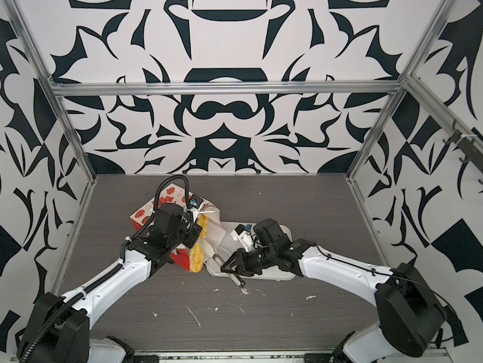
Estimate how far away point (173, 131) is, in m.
1.115
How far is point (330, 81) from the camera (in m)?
0.953
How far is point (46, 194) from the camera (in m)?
0.954
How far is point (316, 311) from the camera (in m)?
0.853
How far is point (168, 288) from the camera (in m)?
0.903
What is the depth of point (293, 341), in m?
0.805
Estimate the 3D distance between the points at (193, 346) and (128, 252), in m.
0.404
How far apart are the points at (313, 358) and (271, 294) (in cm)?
20.8
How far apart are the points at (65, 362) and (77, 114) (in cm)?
90.4
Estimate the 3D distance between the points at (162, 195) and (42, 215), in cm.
40.3
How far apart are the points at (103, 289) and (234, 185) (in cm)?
87.3
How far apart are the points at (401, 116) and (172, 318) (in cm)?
107.0
